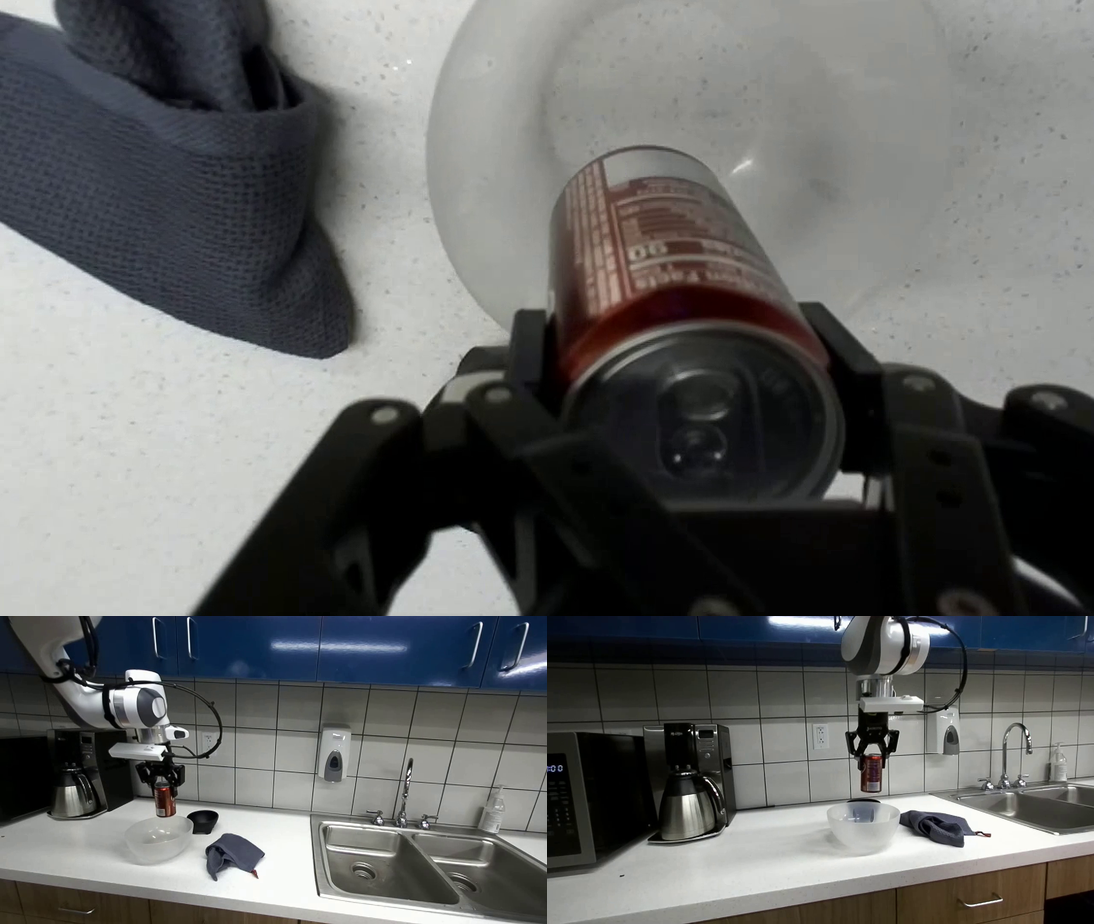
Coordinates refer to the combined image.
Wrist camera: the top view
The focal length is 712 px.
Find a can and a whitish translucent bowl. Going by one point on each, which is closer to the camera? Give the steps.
Can: pixel (668, 229), depth ≈ 14.9 cm
Whitish translucent bowl: pixel (484, 123), depth ≈ 27.6 cm
Compare the depths: 14.9 < 27.6
Closer: can
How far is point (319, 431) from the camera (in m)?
0.447
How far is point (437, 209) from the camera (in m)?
0.277
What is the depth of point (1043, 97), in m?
0.340
